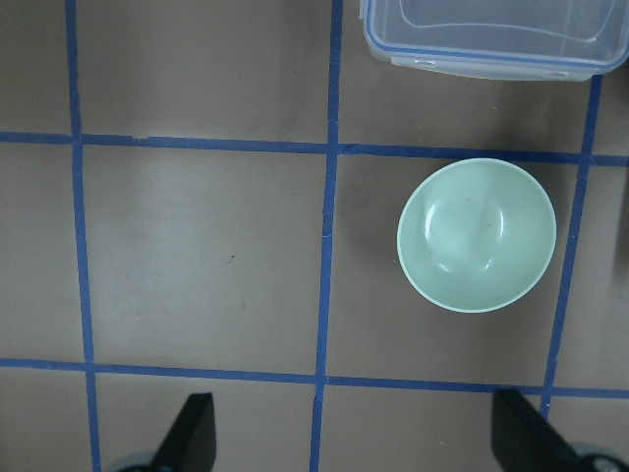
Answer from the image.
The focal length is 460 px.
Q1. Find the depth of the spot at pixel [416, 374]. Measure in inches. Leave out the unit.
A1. 18.6

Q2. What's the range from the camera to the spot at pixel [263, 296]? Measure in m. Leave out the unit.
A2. 0.459

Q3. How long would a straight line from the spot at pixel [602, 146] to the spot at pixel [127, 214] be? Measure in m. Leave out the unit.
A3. 0.456

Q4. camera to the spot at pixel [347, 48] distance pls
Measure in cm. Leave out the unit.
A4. 41.1

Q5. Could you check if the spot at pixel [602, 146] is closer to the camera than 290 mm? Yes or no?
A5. No.

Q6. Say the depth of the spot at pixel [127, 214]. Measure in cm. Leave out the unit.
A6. 44.6

